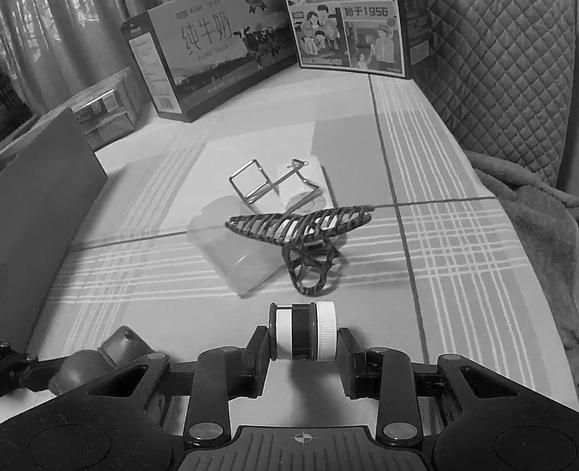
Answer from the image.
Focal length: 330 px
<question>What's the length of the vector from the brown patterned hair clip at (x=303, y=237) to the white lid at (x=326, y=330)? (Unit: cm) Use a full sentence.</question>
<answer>The vector from the brown patterned hair clip at (x=303, y=237) to the white lid at (x=326, y=330) has a length of 6.9 centimetres.</answer>
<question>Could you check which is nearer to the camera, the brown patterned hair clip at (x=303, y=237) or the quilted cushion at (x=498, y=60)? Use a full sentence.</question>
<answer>Looking at the brown patterned hair clip at (x=303, y=237) and the quilted cushion at (x=498, y=60), the camera sits closer to the brown patterned hair clip.</answer>
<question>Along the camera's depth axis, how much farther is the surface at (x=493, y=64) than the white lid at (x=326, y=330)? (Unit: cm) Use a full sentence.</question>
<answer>Along the depth axis, the surface at (x=493, y=64) lies beyond the white lid at (x=326, y=330) by 34.5 centimetres.</answer>
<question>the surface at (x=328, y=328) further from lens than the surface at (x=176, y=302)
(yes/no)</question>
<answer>no</answer>
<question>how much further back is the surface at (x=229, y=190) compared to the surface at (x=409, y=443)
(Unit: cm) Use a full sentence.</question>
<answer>Along the depth axis, the surface at (x=229, y=190) lies beyond the surface at (x=409, y=443) by 28.1 centimetres.</answer>
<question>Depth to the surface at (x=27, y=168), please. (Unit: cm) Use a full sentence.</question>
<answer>From where the picture was taken, the surface at (x=27, y=168) is about 27.6 centimetres away.</answer>
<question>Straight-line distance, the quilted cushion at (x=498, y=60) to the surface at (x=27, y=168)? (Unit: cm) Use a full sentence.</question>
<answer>The 3D distance between the quilted cushion at (x=498, y=60) and the surface at (x=27, y=168) comes to 75.2 centimetres.</answer>
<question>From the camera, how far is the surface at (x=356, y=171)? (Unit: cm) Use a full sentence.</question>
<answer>As far as I can tell, the surface at (x=356, y=171) is 30.4 centimetres from the camera.</answer>
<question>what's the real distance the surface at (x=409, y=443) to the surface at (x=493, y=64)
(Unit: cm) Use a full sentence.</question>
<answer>As the crow flies, the surface at (x=409, y=443) to the surface at (x=493, y=64) is 67.3 centimetres.</answer>
